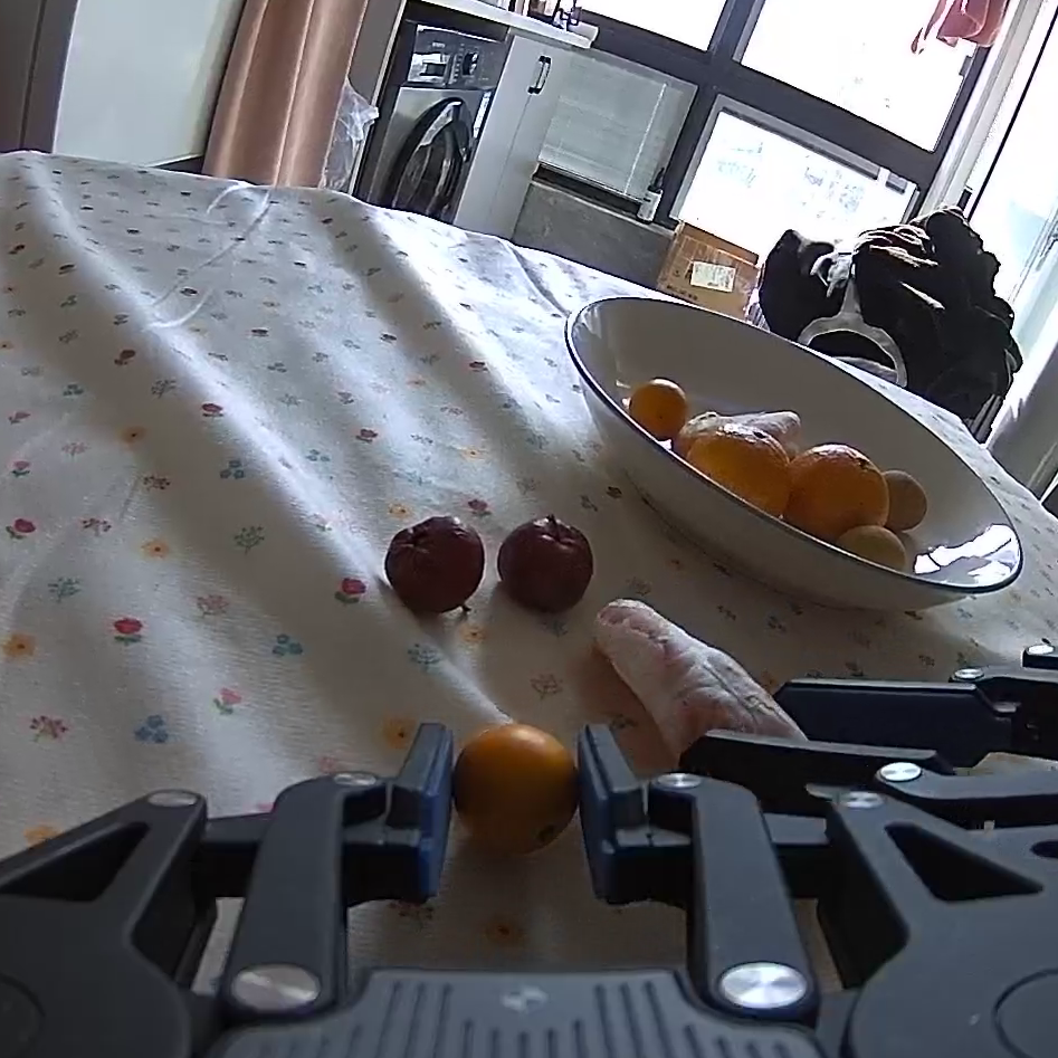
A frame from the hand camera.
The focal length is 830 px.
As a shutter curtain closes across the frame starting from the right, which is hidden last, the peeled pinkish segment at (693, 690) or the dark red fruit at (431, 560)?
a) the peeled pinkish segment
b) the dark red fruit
b
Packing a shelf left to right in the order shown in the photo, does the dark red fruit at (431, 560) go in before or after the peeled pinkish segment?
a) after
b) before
b
